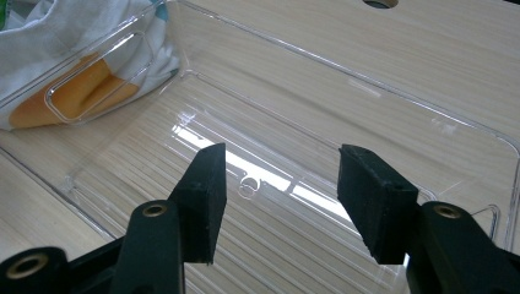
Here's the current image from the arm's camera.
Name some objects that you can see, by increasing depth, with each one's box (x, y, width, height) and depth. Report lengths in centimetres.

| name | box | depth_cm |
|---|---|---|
| white and orange cloth | [0, 0, 179, 130] | 17.7 |
| clear plastic tray | [0, 1, 520, 292] | 25.0 |

